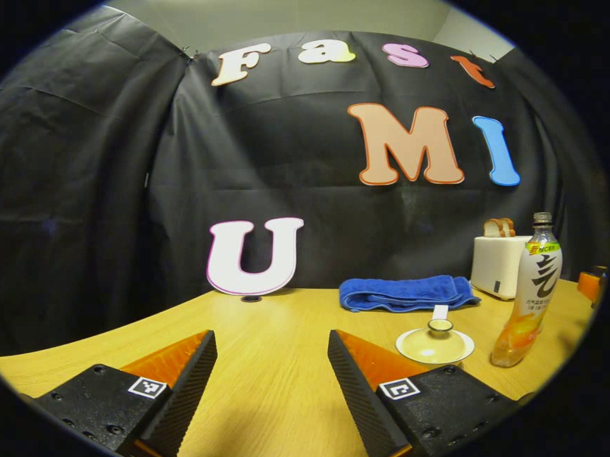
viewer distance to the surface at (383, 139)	69.5 centimeters
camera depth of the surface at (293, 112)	78.6 centimeters
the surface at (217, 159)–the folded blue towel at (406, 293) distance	87.5 centimeters
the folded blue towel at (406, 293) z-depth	53.6 centimeters
